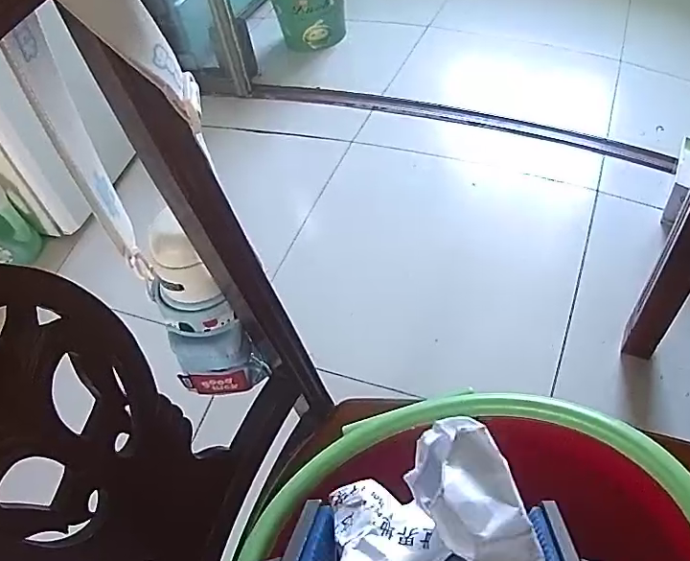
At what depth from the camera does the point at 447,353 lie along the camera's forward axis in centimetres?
104.4

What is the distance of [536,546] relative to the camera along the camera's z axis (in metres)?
0.089

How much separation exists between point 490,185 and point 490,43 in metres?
0.613

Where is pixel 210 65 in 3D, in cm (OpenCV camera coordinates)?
(-40.1, -62.8, 160.8)

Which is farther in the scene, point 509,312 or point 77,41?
point 509,312

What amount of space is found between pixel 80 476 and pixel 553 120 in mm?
1358

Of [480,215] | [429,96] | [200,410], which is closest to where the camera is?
[200,410]

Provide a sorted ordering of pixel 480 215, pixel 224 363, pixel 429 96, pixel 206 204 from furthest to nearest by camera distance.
pixel 429 96, pixel 480 215, pixel 224 363, pixel 206 204

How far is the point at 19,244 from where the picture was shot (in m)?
1.342

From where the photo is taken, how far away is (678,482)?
23.2cm

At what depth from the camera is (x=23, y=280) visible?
0.277 meters

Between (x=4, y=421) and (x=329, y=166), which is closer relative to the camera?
(x=4, y=421)

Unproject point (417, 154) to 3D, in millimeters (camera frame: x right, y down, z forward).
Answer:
(163, -297, 1359)

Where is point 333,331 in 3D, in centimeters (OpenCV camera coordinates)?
(-2.3, 9.5, 111.2)

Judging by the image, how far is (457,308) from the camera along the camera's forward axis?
1095 millimetres

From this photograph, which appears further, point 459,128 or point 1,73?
point 459,128

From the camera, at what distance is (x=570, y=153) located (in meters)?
1.299

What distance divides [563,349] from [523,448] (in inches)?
30.71

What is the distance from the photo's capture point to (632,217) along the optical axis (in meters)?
1.163

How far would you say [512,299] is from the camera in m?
1.088

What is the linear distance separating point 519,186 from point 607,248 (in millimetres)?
244

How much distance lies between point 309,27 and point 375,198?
2.287 ft

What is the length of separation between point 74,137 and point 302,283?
0.852 meters
